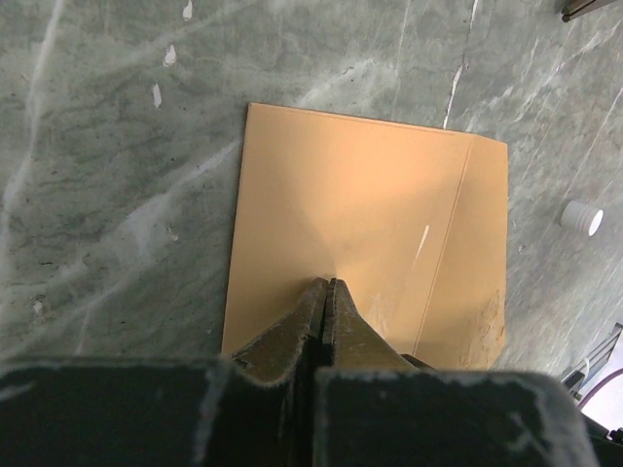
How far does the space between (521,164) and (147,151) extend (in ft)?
0.630

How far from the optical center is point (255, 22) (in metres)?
0.103

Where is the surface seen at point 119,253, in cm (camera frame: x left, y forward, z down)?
(4.6, 10.5, 0.5)

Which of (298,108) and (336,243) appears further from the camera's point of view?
(336,243)

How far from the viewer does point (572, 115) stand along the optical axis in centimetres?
23.4

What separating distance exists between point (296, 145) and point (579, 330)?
0.487 metres

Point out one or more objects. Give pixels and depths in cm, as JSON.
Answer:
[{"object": "small white cap", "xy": [580, 217], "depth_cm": 27.7}, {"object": "envelope", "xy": [363, 195], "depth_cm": 14.8}]

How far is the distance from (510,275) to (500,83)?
0.138 metres

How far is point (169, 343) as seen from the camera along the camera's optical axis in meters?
0.124

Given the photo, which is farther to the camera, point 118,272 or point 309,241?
point 309,241

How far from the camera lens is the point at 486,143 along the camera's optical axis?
185mm

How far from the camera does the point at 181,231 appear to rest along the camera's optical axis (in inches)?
4.44

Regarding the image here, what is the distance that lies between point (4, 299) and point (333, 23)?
4.09 inches

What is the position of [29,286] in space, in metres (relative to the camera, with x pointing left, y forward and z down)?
(0.061, 0.096, 0.012)

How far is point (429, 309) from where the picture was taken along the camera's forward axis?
0.205 m

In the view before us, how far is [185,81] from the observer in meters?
0.099

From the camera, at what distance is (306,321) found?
0.328 ft
